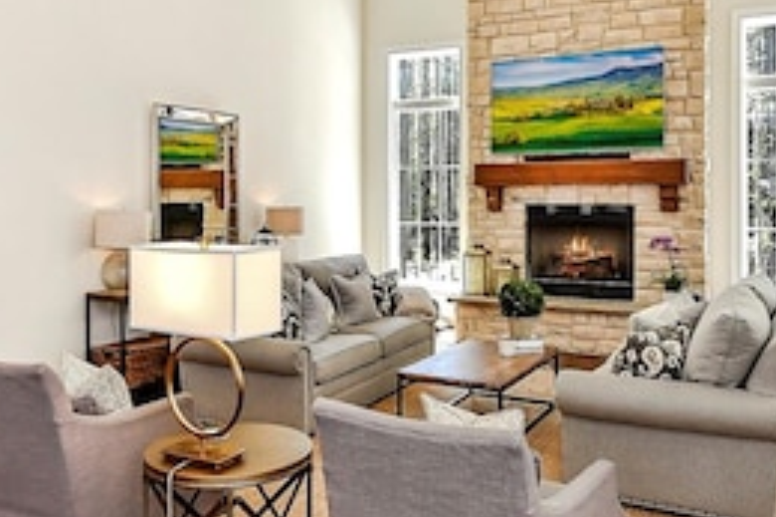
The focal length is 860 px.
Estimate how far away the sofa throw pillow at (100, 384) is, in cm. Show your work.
Endpoints: (63, 384), (127, 384)
Actual size ≈ 23.8 cm
Size in the image = 127 - 63 = 64 px
Depth = focal length × actual size / size in the image = 860 × 23.8 / 64 = 319.8 cm
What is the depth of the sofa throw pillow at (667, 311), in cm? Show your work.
Endpoints: (632, 314), (703, 310)
Actual size ≈ 33.1 cm
Size in the image = √((703 - 632)² + (314 - 310)²) = 71 px
Depth = focal length × actual size / size in the image = 860 × 33.1 / 71 = 400.9 cm
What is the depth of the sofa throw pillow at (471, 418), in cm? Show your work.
Endpoints: (421, 407), (525, 425)
Actual size ≈ 29.7 cm
Size in the image = √((525 - 421)² + (425 - 407)²) = 106 px
Depth = focal length × actual size / size in the image = 860 × 29.7 / 106 = 241.0 cm
